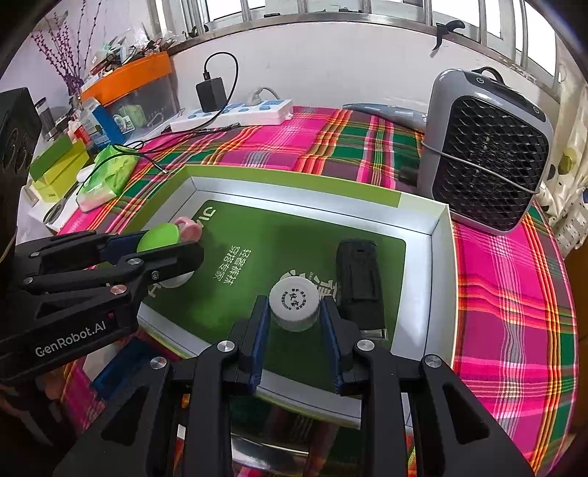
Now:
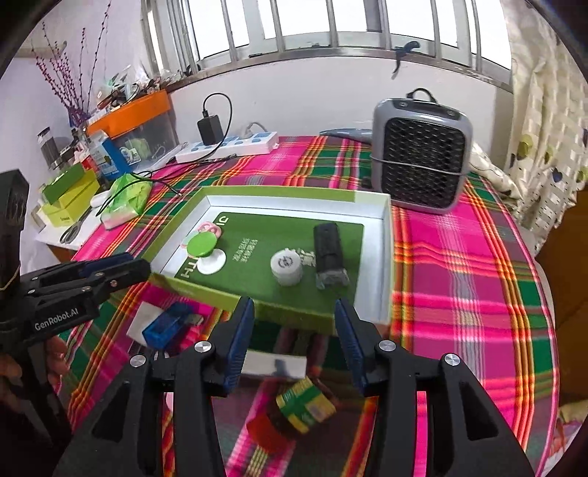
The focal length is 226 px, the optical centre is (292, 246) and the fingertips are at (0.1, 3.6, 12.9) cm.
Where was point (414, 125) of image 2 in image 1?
[494, 113]
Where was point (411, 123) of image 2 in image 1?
[491, 109]
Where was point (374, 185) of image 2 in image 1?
[422, 183]
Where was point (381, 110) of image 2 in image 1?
[446, 84]
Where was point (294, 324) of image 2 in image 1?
[292, 407]
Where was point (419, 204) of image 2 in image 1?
[477, 221]
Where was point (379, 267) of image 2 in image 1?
[424, 311]
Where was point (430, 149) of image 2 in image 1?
[507, 151]
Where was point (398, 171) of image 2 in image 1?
[461, 172]
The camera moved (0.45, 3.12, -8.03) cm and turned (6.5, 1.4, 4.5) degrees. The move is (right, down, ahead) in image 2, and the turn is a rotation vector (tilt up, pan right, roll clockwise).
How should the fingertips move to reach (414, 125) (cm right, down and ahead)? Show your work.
Match in image 1: (494, 113)
Lens distortion: too large to triangulate
Depth ≈ 17.8 cm
Right of the camera ≈ 12.2 cm
Down from the camera ≈ -12.1 cm
Offset = (right, down, depth) - fingertips = (12.2, -12.1, 17.8) - (0.1, 3.6, 12.9) = (12.1, -15.7, 4.9) cm
Between the fingers? no
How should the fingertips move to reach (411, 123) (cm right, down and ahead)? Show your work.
Match in image 1: (491, 109)
Lens distortion: too large to triangulate
Depth ≈ 17.8 cm
Right of the camera ≈ 11.9 cm
Down from the camera ≈ -12.3 cm
Offset = (right, down, depth) - fingertips = (11.9, -12.3, 17.8) - (0.1, 3.6, 12.9) = (11.8, -15.9, 4.9) cm
Between the fingers? no
